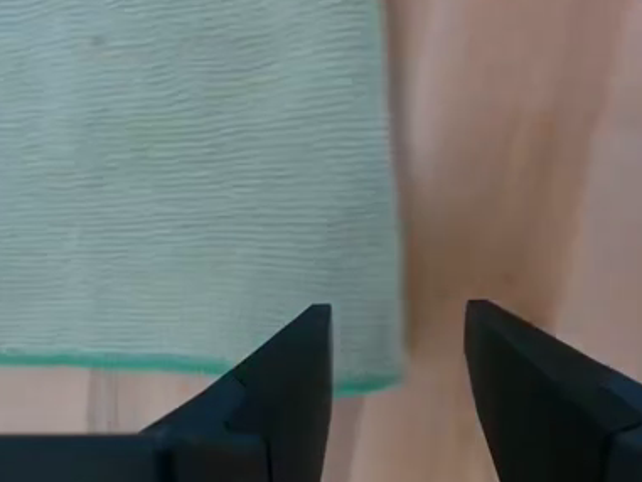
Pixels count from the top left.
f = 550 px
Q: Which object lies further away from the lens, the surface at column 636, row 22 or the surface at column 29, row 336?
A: The more distant is the surface at column 29, row 336.
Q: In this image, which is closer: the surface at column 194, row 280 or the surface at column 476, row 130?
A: The surface at column 476, row 130, it seems.
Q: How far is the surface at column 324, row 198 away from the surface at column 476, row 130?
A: roughly 0.043 m
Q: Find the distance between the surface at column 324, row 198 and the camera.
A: Around 0.146 m.
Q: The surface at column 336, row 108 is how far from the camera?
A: Close to 0.141 m.
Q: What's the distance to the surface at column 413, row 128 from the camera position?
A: Close to 0.138 m.
